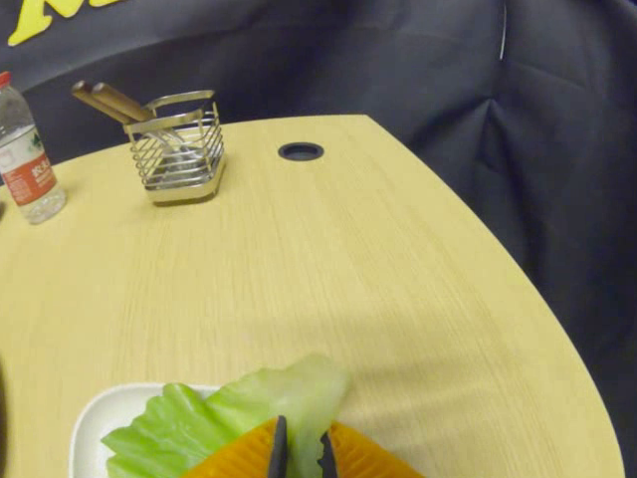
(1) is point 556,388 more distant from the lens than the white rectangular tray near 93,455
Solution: Yes.
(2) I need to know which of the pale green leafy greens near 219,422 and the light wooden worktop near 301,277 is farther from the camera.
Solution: The light wooden worktop.
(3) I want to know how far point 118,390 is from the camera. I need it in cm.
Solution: ~12.9 cm.
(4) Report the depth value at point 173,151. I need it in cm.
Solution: ~27.9 cm.
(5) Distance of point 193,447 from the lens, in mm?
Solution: ~105 mm.
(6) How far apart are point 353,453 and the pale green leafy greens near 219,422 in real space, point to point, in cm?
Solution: ~6.6 cm.
